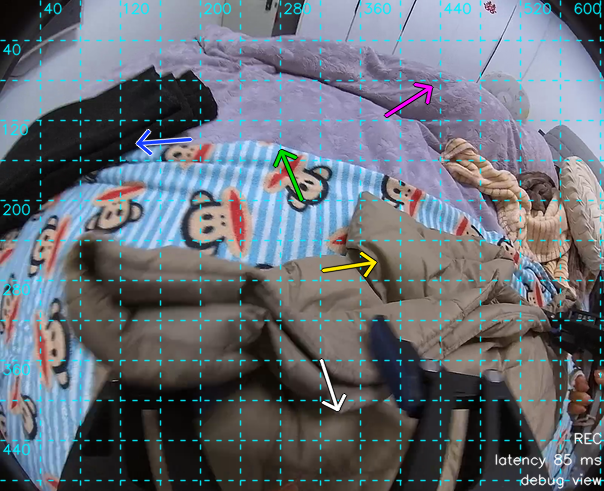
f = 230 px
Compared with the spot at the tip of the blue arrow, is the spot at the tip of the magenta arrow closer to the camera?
Nope.
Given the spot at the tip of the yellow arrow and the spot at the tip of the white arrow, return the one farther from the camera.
The spot at the tip of the yellow arrow.
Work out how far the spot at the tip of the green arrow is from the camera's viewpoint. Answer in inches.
10.7 inches.
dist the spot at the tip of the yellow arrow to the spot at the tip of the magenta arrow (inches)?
24.3 inches.
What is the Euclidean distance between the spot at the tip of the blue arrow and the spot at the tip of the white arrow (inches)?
13.7 inches.
